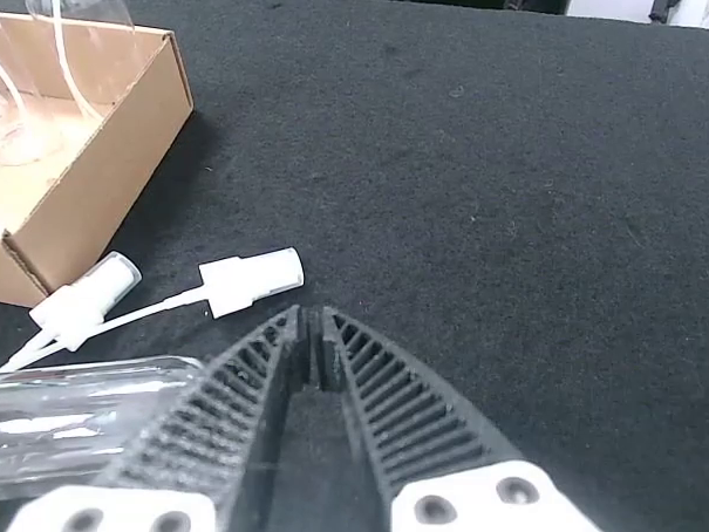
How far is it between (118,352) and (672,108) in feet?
1.123

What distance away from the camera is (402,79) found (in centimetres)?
35.4

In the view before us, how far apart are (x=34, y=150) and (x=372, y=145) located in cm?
19.4

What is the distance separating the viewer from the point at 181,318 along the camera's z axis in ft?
0.800

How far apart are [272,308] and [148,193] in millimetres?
107

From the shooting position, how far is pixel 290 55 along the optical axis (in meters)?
0.375

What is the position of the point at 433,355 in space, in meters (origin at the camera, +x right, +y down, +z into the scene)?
(0.034, 0.039, 0.228)

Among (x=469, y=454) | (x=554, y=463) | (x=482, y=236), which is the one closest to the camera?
(x=469, y=454)

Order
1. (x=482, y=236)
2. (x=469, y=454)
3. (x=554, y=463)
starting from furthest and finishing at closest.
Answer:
(x=482, y=236), (x=554, y=463), (x=469, y=454)

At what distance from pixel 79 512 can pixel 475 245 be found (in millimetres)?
216

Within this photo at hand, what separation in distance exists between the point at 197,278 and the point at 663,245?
0.230m

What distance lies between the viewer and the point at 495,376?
0.725 feet

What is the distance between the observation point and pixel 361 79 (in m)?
0.356

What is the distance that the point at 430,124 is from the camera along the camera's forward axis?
324 millimetres

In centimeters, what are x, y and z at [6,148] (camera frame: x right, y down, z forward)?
(-20.0, -6.8, 30.9)

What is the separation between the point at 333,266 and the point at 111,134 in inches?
4.98

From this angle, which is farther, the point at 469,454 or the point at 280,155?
the point at 280,155

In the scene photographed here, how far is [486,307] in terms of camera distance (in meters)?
0.241

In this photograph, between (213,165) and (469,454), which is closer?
(469,454)

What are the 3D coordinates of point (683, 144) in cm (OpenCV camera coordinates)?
(19.3, -7.1, 30.5)

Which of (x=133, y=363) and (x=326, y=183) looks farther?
(x=326, y=183)

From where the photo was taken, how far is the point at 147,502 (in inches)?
3.08

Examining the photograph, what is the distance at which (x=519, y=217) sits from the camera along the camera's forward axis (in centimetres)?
27.4
